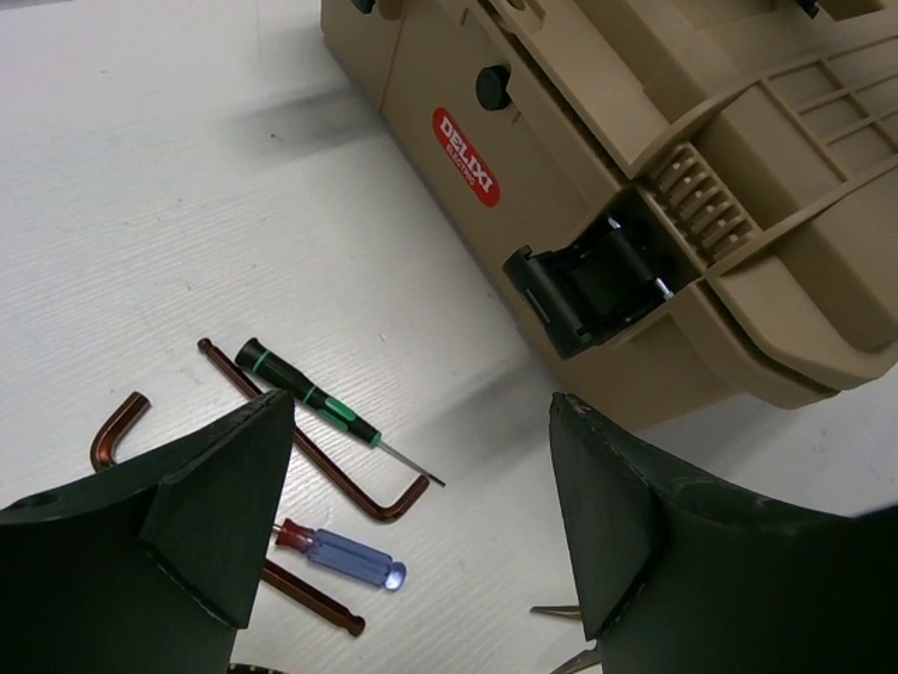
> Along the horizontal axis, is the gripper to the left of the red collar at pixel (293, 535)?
nope
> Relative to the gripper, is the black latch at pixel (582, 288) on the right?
yep
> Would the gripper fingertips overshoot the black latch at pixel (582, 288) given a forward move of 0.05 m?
nope
